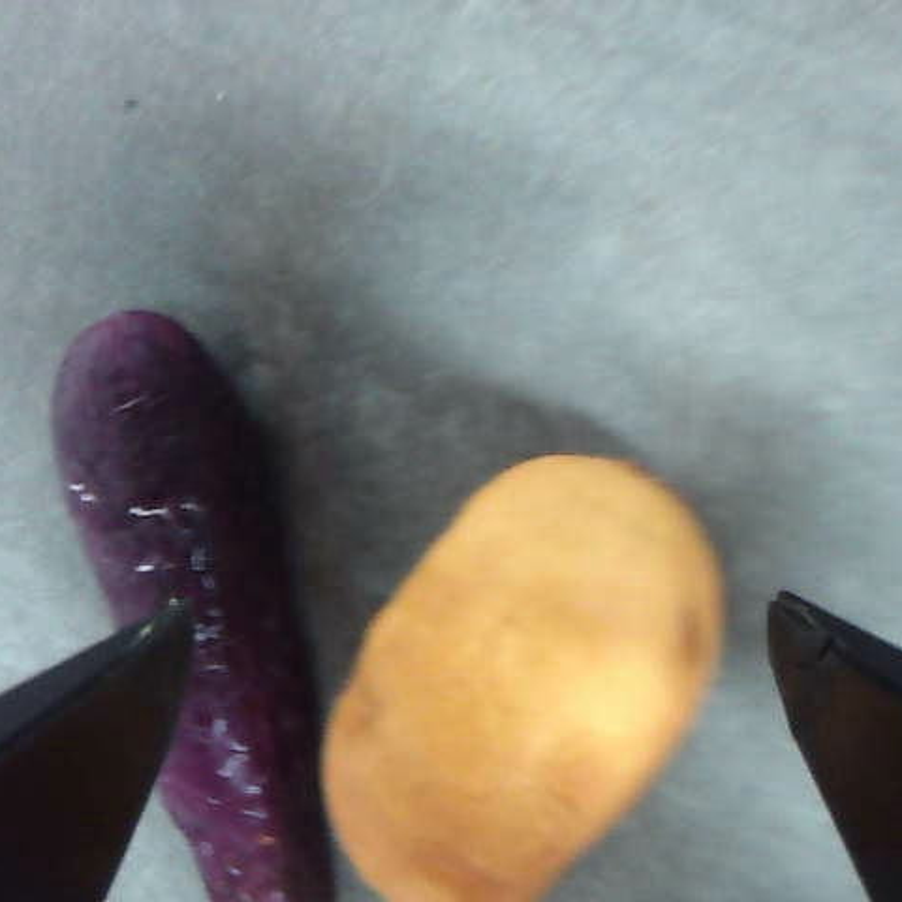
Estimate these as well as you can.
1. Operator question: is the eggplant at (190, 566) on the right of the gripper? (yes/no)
no
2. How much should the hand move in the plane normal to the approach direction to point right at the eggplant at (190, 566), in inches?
2.6 to the left, 0.8 down
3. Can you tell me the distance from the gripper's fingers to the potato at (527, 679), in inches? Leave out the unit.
0.8
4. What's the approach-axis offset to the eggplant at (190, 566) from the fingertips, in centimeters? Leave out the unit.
5.8
